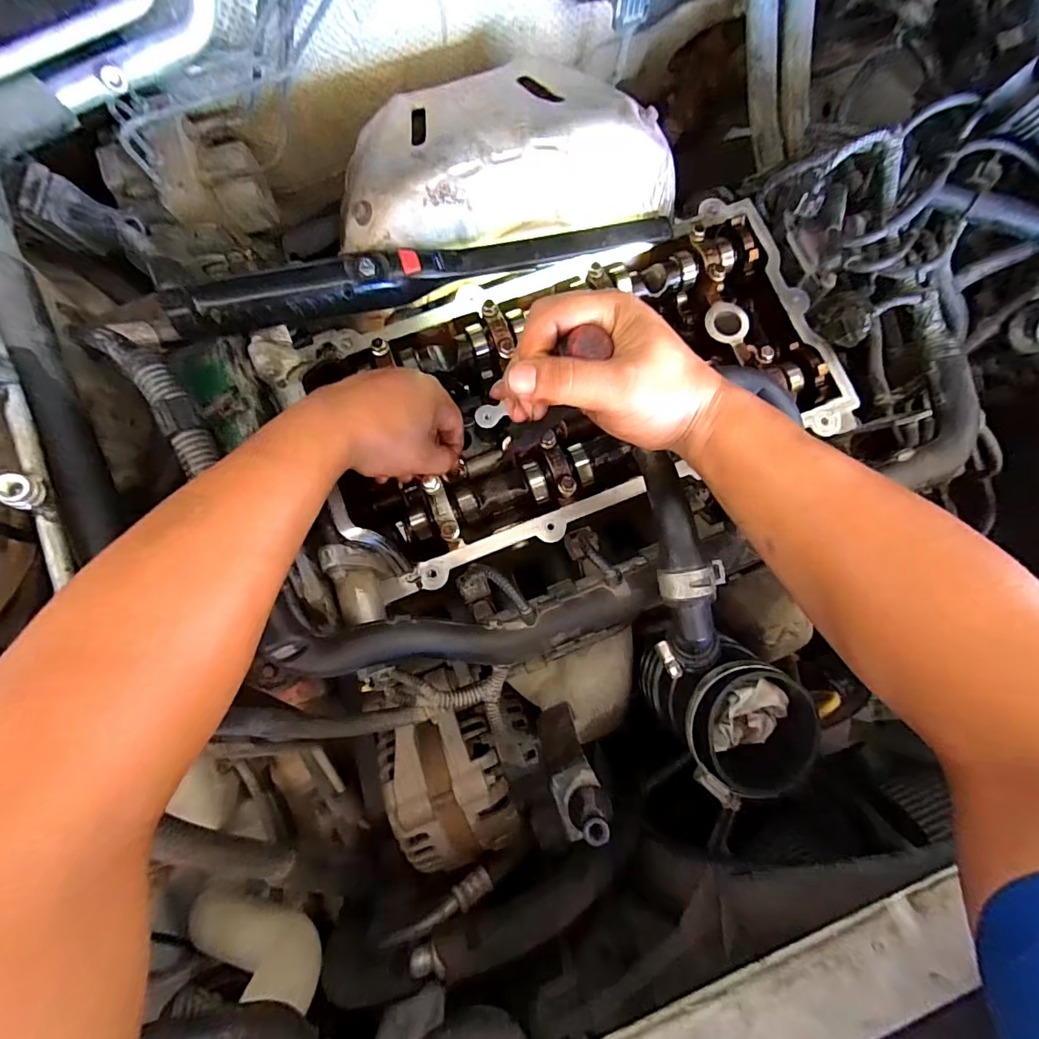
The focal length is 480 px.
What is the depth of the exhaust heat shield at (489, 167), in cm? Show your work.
Edge pixels: (342, 202), (671, 148)
Real span: about 26.4 cm
Apparent span = sqrt((671 - 342)^2 + (202 - 148)^2) = 333 px
Depth = focal length * real span / apparent span = 480 * 26.4 / 333 = 38.1 cm
